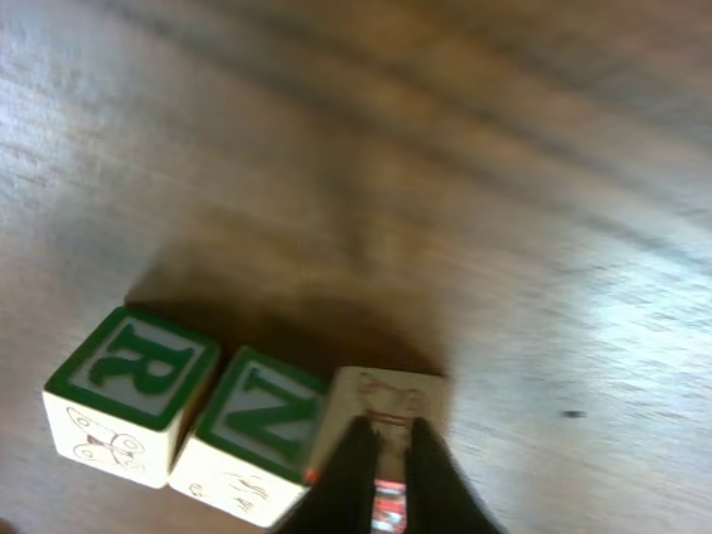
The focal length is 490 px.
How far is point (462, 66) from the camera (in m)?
0.079
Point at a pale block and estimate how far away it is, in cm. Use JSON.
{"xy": [389, 397], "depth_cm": 11.7}
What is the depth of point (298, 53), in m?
0.083
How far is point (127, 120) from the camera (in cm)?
9.7
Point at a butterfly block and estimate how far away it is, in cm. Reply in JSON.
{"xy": [124, 391], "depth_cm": 11.4}
